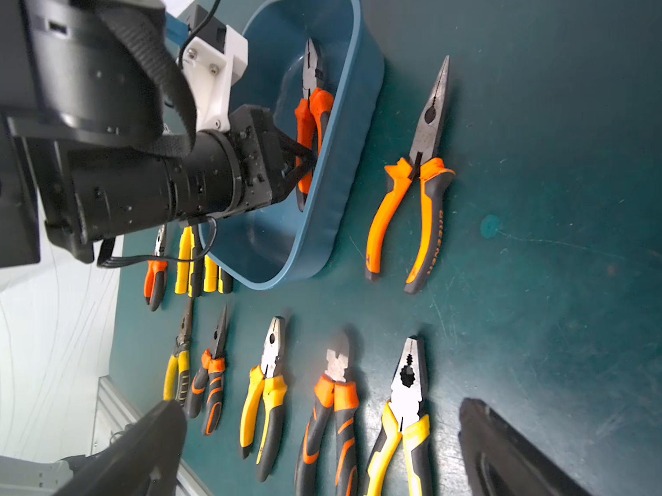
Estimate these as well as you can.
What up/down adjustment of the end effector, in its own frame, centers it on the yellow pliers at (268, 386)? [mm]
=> down by 165
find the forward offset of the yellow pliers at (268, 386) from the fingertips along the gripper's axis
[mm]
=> 154
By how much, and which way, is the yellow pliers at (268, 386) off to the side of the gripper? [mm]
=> left by 49
